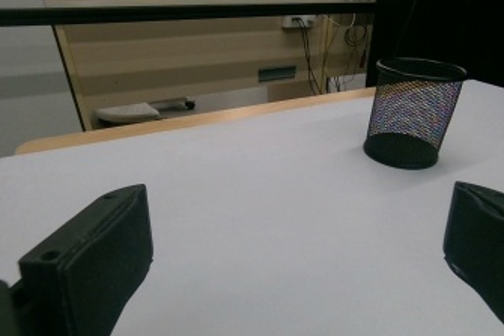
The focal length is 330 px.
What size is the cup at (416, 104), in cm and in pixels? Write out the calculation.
Physical size: about 12.5 cm
Endpoints: (407, 167), (423, 58)
Size in the image = sqrt((423 - 407)^2 + (167 - 58)^2) = 110 px
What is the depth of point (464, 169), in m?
0.349
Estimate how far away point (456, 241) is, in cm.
9.0
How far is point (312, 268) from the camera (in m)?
0.226
